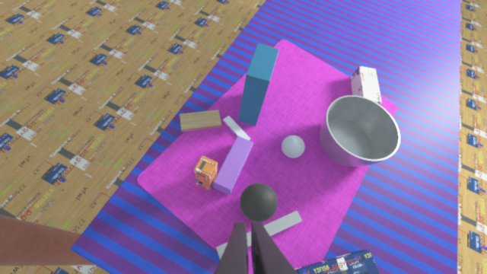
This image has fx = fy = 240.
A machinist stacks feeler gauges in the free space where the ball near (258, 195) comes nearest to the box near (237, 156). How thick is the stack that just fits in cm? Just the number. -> 1.7
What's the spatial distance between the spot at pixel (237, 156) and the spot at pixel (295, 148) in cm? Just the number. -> 9.8
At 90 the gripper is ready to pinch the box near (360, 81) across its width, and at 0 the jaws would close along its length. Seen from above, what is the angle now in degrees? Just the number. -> 82
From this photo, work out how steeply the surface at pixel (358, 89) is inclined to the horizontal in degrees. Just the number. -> 89
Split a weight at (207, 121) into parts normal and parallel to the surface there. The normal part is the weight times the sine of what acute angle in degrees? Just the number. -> 90
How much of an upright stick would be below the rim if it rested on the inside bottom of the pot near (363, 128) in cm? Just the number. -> 5.7
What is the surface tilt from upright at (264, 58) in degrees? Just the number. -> 90
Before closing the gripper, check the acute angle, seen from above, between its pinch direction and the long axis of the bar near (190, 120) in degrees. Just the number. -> 12
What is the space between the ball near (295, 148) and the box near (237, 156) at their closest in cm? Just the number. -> 5.2
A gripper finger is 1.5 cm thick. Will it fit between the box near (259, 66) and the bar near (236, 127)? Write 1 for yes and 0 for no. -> 0
